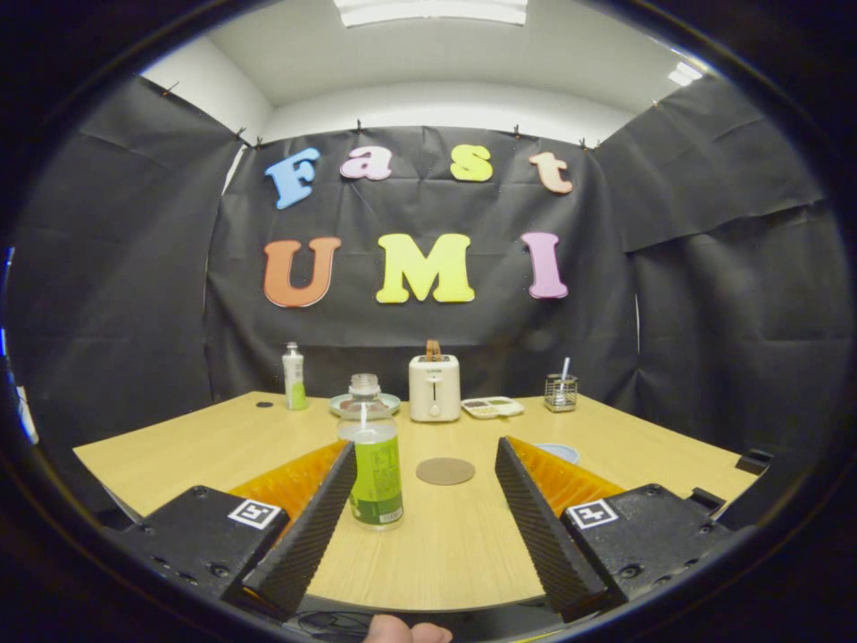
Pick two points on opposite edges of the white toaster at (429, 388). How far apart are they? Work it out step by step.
Physical size: about 12.2 cm
Opposite edges: (409, 389), (459, 387)
Apparent size = sqrt((459 - 409)^2 + (389 - 387)^2) = 50 px
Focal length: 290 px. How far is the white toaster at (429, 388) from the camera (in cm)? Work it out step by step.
Depth = focal length * physical size / apparent size = 290 * 12.2 / 50 = 70.8 cm
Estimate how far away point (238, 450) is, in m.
0.395
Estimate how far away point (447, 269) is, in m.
1.024
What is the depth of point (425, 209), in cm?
102.9
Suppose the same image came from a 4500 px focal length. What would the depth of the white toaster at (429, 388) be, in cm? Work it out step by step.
Depth = focal length * physical size / apparent size = 4500 * 12.2 / 50 = 1098.0 cm
